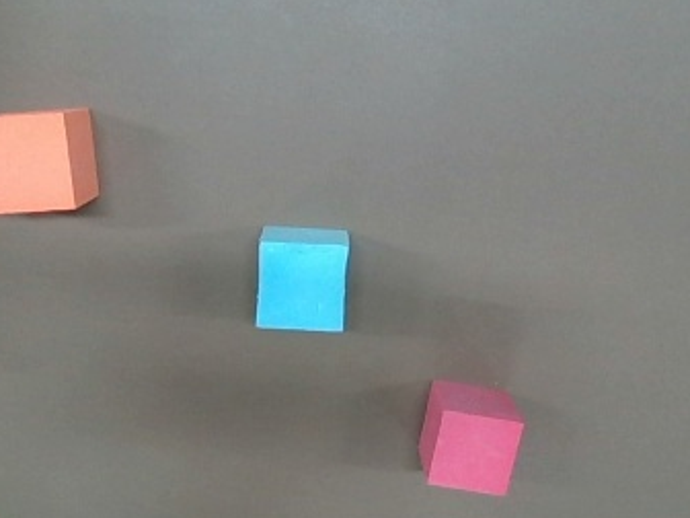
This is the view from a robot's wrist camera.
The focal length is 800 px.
| pixel x=473, y=5 depth (from camera) | 55.4 centimetres |
| lens-to-pixel x=173, y=467 distance | 62.2 centimetres |
| viewer distance to pixel x=319, y=440 | 62.1 centimetres |
| pixel x=171, y=220 z-depth | 57.9 centimetres |
| pixel x=413, y=72 z distance from camera | 56.3 centimetres |
